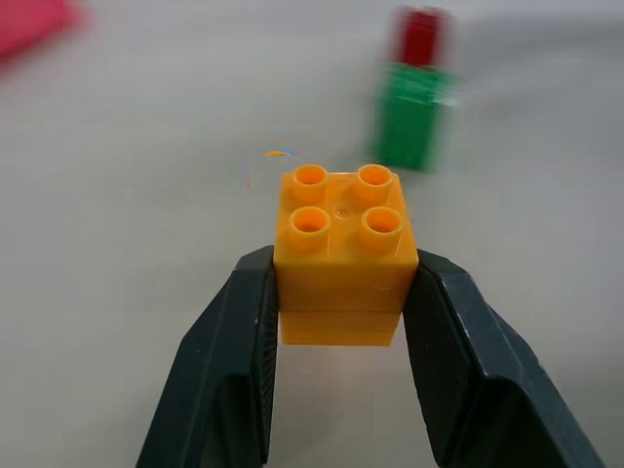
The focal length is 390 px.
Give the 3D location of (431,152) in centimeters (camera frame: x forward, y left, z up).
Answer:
(19.5, -6.1, 4.2)

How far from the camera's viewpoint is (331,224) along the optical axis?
0.300ft

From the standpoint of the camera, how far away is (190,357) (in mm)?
63

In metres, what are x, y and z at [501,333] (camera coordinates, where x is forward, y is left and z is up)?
(0.064, -0.032, -0.017)

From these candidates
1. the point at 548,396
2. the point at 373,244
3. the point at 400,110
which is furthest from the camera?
the point at 400,110

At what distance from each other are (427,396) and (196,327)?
1.82 inches

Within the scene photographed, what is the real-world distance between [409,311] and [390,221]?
0.85 inches

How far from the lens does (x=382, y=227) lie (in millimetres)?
89

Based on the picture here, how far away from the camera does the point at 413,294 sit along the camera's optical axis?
0.286 feet

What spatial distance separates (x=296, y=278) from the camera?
0.089 metres

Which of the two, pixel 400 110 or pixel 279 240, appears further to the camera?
pixel 400 110

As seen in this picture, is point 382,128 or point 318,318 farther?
point 382,128

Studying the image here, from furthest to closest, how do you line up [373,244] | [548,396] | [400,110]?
[400,110]
[373,244]
[548,396]

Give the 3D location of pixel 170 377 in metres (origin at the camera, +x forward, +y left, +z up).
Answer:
(0.061, 0.023, -0.023)

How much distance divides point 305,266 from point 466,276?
3.4 cm

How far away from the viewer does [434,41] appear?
219 millimetres

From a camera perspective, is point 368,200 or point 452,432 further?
point 368,200

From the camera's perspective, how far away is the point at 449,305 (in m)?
0.069

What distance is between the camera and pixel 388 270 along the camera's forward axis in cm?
8.5

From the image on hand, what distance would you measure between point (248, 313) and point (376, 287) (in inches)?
1.31

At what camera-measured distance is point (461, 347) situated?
0.205 ft

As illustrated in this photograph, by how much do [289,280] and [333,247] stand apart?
0.013 metres
